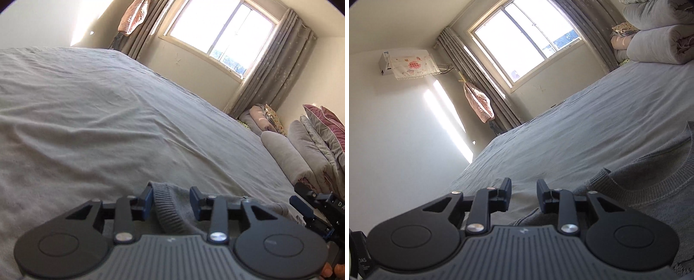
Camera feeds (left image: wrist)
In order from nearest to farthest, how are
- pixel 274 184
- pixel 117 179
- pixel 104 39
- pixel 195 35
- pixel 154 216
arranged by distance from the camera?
pixel 154 216 < pixel 117 179 < pixel 274 184 < pixel 104 39 < pixel 195 35

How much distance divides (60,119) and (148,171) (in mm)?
145

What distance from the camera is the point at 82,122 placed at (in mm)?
203

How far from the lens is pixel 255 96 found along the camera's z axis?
1.98 metres

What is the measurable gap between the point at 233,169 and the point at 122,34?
2144mm

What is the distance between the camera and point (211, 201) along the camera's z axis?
103 mm

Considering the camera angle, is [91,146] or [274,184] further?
[274,184]

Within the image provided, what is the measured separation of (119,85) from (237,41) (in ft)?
7.56

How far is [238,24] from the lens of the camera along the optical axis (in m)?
1.69

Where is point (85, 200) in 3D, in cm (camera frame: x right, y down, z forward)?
(-7.5, 4.2, 12.1)

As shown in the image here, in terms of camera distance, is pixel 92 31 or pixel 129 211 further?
pixel 92 31

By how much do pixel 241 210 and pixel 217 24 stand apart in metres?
2.60

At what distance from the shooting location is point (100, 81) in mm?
401

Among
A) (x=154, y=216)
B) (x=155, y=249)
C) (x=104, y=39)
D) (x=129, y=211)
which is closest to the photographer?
(x=155, y=249)

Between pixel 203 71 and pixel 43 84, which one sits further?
pixel 203 71

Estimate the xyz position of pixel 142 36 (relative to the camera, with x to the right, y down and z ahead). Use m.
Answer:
(-0.384, -1.530, 1.701)

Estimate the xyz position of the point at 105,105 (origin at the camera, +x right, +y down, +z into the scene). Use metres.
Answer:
(-0.129, -0.091, 0.288)

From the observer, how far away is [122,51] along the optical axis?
1794 millimetres

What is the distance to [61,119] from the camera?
0.18 meters

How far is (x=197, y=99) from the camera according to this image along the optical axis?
41.50 inches

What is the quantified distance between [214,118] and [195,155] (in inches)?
21.34

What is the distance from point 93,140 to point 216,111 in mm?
951

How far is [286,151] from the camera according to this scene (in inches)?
30.16
